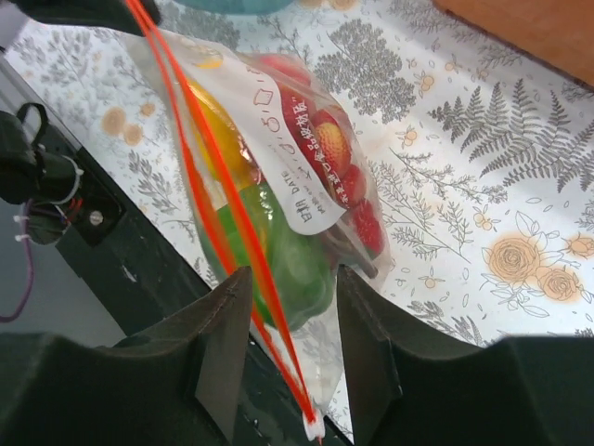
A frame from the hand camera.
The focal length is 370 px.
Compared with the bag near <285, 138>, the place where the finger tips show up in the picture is lower.
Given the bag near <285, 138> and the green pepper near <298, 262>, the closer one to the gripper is the green pepper.
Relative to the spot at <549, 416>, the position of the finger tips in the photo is higher.
